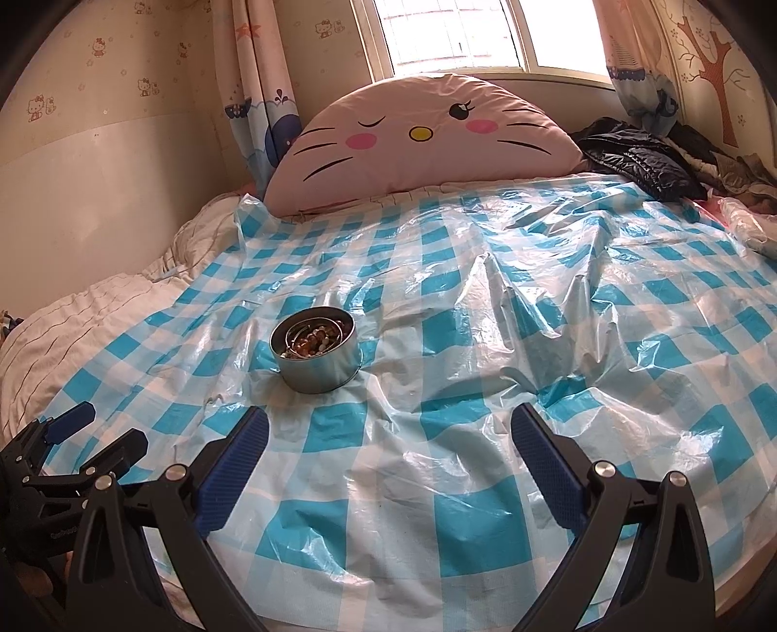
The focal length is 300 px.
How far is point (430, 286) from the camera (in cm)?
40.1
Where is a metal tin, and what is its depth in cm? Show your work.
Position in the image: (319, 374)
Edge pixels: (278, 365), (356, 334)
Span in the image = sqrt((356 - 278)**2 + (365 - 334)**2) = 84 px
Real span ~ 8.9 cm
Distance = focal length * real span / span in the image = 300 * 8.9 / 84 = 31.8 cm
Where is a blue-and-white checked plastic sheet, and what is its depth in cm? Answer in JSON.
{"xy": [389, 505], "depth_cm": 16.7}
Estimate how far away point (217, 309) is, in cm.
49.5
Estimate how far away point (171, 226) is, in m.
0.83
